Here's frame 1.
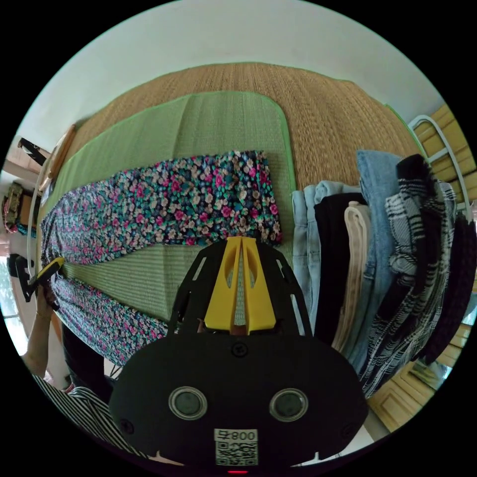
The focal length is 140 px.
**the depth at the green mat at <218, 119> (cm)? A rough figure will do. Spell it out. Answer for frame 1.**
seventeen centimetres

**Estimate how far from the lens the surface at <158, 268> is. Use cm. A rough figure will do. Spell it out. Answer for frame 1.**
eighteen centimetres

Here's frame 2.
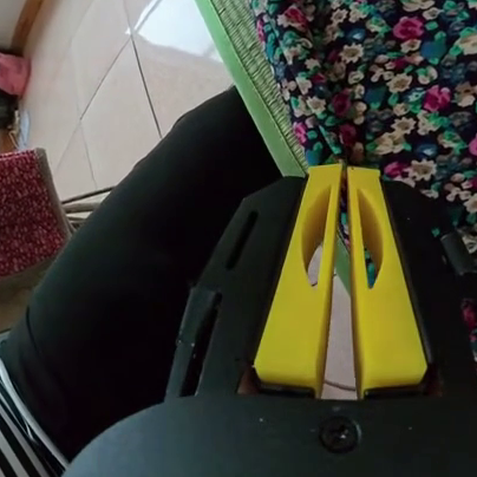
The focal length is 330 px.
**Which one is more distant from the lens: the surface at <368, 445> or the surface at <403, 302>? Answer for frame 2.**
the surface at <403, 302>

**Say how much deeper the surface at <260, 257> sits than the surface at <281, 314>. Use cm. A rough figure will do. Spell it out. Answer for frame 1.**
three centimetres

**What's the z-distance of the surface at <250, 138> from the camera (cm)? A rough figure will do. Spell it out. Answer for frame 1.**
seventeen centimetres

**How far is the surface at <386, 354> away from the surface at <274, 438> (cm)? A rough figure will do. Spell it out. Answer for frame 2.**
three centimetres

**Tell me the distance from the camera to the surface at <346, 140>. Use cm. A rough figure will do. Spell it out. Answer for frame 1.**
sixteen centimetres

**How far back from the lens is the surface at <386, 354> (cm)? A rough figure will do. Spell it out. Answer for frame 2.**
six centimetres

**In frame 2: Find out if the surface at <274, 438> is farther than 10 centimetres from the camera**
no

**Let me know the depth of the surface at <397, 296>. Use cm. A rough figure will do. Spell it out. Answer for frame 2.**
seven centimetres

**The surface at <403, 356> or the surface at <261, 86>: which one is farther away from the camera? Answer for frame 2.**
the surface at <261, 86>

